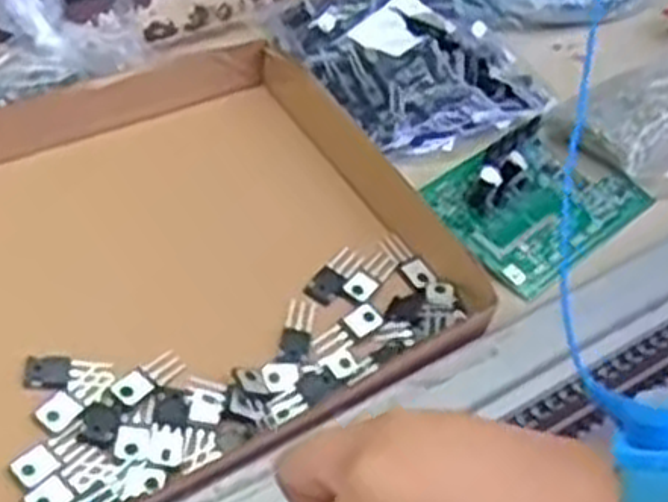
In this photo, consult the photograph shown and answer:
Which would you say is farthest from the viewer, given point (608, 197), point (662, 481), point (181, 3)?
point (181, 3)

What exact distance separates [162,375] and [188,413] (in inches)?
0.97

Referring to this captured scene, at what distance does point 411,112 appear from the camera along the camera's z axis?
0.743 m

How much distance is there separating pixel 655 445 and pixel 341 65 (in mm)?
519

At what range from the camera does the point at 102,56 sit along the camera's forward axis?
0.774 meters

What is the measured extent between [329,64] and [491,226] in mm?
201

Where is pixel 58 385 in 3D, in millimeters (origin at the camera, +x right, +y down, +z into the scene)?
(-131, 64, 532)

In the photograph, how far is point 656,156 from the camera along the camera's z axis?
699 mm

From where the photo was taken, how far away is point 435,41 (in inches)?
30.53

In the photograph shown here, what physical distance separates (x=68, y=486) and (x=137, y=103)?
247 millimetres

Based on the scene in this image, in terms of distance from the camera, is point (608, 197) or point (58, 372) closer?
point (58, 372)

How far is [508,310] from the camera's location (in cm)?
58.3

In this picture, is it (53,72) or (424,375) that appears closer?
(424,375)

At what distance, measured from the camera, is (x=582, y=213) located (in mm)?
677

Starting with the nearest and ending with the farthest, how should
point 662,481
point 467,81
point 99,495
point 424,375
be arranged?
point 662,481
point 99,495
point 424,375
point 467,81

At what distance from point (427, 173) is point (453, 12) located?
15.0 centimetres

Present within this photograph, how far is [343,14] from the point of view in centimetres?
80.9

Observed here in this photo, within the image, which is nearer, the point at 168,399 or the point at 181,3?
the point at 168,399

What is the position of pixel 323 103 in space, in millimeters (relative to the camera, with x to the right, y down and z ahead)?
(-6, -89, 664)

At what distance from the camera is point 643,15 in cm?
86.6

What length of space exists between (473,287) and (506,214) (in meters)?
0.085

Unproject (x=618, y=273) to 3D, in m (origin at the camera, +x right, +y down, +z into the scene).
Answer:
(0.157, 0.013, 0.601)

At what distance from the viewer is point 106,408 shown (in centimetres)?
52.6
